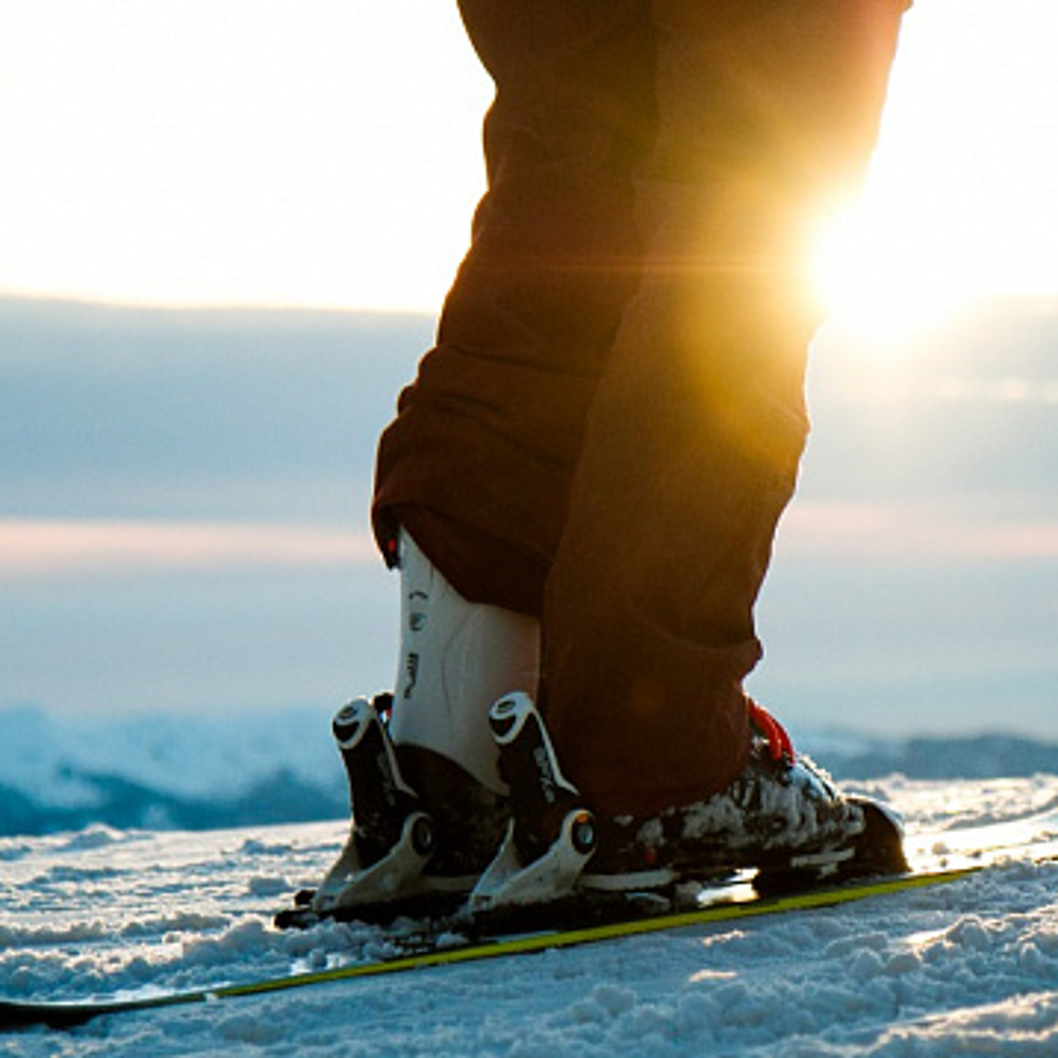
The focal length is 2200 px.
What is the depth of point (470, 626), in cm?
158.8
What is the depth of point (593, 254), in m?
1.609
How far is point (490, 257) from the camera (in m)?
1.624
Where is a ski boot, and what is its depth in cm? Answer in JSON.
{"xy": [667, 844], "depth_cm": 157.0}
